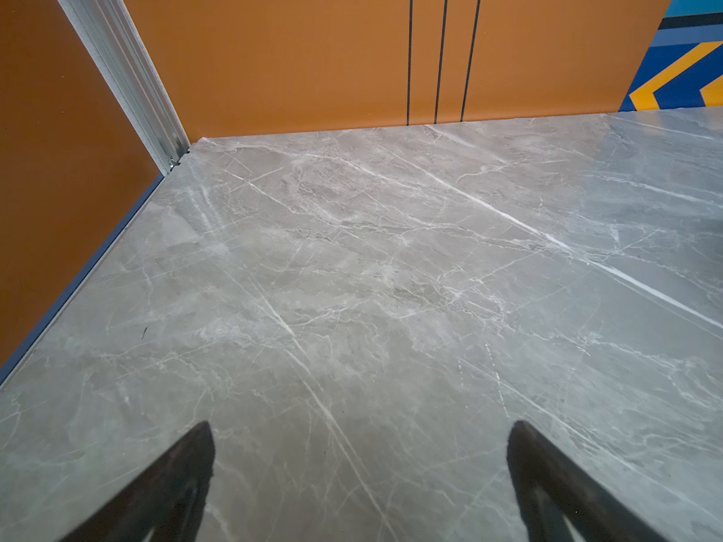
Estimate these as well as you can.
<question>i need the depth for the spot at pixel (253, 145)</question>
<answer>Around 389 mm.</answer>
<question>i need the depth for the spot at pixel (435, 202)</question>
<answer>Around 285 mm.</answer>
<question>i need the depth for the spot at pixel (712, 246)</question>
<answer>Around 221 mm.</answer>
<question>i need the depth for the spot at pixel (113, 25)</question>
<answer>Around 345 mm.</answer>
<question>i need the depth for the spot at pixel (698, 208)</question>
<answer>Around 248 mm.</answer>
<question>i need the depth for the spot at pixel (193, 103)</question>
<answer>Around 420 mm.</answer>
